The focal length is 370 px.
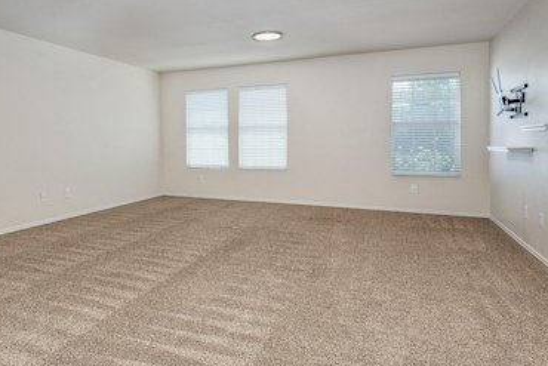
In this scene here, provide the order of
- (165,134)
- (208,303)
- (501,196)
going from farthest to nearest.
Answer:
(165,134)
(501,196)
(208,303)

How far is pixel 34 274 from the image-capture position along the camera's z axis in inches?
114

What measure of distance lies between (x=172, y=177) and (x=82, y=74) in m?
2.69

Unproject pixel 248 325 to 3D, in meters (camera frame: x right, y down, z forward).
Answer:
(-0.18, 0.84, 2.31)

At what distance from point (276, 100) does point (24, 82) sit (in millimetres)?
3857

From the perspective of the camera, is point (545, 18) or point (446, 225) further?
point (446, 225)

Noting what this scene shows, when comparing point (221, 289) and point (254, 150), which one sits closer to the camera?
point (221, 289)

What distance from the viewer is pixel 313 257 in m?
3.67

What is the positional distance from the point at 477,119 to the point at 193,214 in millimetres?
4230

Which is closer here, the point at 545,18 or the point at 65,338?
the point at 65,338

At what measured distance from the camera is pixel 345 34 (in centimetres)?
474

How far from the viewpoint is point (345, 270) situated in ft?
10.9

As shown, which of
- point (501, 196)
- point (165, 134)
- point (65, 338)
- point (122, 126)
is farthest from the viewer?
point (165, 134)

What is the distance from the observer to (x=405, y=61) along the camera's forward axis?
18.6 feet

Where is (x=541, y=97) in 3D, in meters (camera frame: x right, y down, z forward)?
(2.33, -0.80, 3.61)

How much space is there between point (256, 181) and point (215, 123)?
52.3 inches

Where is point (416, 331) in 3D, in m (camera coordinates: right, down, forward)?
(0.78, 0.82, 2.36)

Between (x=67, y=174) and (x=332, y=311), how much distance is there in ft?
13.8

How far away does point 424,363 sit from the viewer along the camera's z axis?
204 cm

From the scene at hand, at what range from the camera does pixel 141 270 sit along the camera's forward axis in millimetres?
3116

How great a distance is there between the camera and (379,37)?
16.2 feet

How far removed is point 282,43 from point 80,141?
3.27 meters

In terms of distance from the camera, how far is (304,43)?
5092mm
